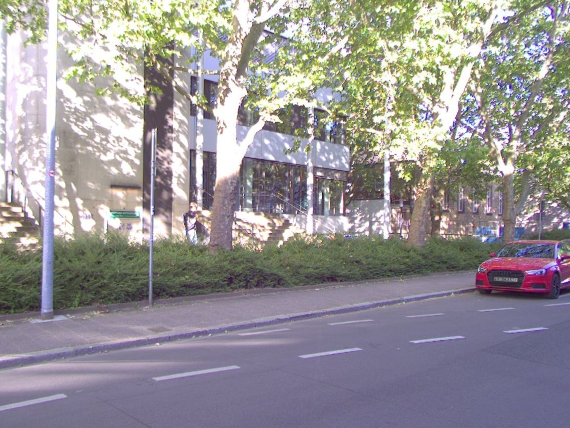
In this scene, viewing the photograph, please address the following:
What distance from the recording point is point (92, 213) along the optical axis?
650 inches

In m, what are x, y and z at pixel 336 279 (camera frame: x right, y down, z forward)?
(1.37, 1.72, 13.66)

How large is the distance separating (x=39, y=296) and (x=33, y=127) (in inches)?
391

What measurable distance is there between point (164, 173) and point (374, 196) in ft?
94.6

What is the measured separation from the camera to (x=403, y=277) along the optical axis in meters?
15.6

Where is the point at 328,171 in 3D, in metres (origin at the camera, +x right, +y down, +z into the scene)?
(2.86, -2.74, 34.24)

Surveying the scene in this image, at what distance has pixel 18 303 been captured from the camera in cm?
748

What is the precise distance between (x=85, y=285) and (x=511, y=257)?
10.6 meters

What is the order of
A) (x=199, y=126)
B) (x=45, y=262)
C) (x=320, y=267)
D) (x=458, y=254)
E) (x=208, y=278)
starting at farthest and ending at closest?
1. (x=199, y=126)
2. (x=458, y=254)
3. (x=320, y=267)
4. (x=208, y=278)
5. (x=45, y=262)

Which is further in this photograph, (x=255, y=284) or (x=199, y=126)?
(x=199, y=126)

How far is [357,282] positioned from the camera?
551 inches

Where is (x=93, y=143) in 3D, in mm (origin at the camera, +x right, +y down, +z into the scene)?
(-6673, -2385, 16585)

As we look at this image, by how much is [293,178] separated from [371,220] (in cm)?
1048

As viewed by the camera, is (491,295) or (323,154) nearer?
(491,295)

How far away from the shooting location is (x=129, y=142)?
57.9ft

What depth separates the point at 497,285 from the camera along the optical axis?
13.2m

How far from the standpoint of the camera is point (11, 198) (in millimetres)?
15419

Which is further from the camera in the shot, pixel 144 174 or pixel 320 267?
pixel 144 174

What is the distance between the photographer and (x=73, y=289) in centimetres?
839

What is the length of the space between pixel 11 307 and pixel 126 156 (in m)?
10.8

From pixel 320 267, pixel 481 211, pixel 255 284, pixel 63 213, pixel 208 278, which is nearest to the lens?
pixel 208 278

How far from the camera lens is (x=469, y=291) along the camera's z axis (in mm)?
13980

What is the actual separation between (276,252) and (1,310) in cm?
764
